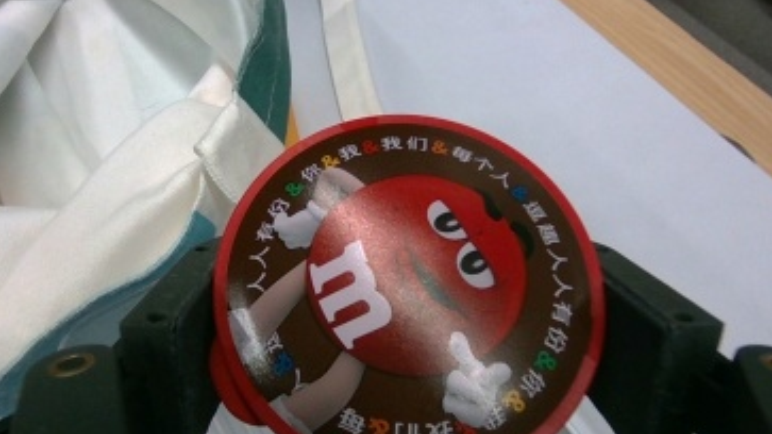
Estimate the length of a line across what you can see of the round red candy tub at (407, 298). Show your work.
Physical size ≈ 6.6 cm
Edges: (216, 292), (603, 310)
Size in the image = √((603 - 216)² + (310 - 292)²) = 387 px
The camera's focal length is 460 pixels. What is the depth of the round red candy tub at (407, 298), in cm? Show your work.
Depth = focal length × physical size / size in the image = 460 × 6.6 / 387 = 7.8 cm
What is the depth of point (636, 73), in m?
0.312
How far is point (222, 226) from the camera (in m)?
0.168
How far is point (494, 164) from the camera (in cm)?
8.8
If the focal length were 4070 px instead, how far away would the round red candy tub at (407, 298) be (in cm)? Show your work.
Depth = focal length × physical size / size in the image = 4070 × 6.6 / 387 = 69.4 cm
